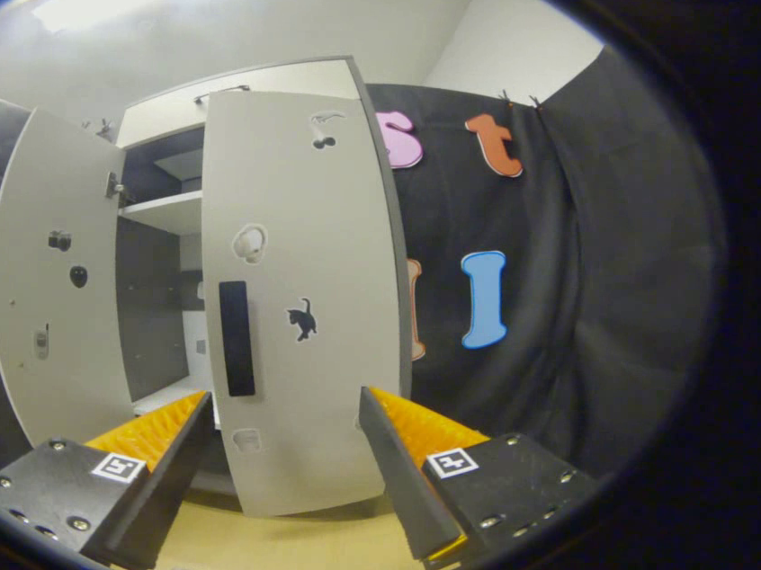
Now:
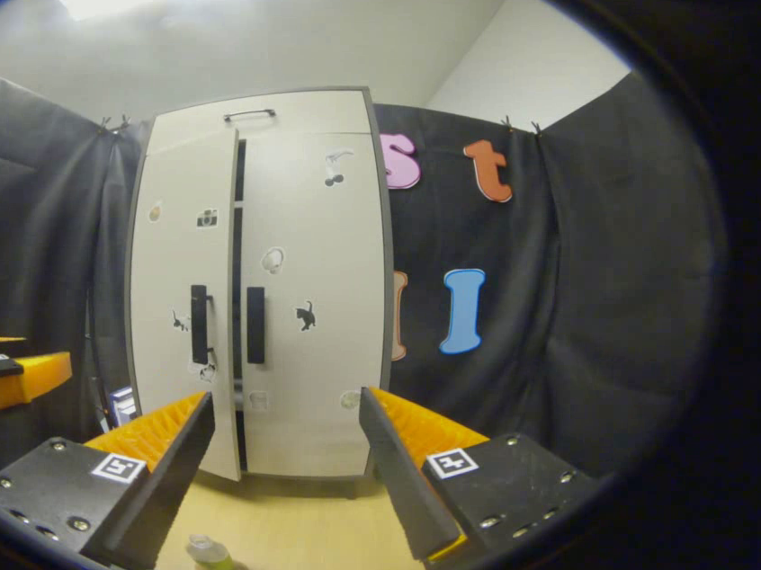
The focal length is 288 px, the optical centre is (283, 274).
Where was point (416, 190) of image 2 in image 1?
[420, 168]
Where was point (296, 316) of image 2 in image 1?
[289, 320]
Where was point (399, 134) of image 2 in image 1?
[395, 111]
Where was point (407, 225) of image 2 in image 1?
[415, 207]
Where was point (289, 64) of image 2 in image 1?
[273, 57]
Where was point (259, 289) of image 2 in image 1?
[238, 285]
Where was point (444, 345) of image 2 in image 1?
[467, 339]
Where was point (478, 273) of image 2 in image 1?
[498, 256]
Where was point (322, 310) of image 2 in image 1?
[322, 309]
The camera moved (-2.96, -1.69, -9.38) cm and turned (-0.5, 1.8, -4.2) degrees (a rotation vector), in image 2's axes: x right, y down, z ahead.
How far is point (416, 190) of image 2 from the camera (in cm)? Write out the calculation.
In image 1: (420, 168)
Lens distortion: too large to triangulate
Estimated depth ≈ 82.5 cm
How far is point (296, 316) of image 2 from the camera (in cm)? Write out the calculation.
In image 1: (289, 320)
Lens distortion: small
Without the rotation = (289, 320) rotated by (0.5, -1.8, 4.2) degrees = (277, 317)
Shift in x = 277 - 296 = -19 px
Pixels from centre = 277 - 283 = -6 px
Depth = (focal length * move right - pixels from centre * move ahead) / shift = (288 * (-2.96) - (-6) * (-9.38)) / (-19) = (-852.48 - 56.28) / (-19) = -908.76 / (-19) = 47.8 cm
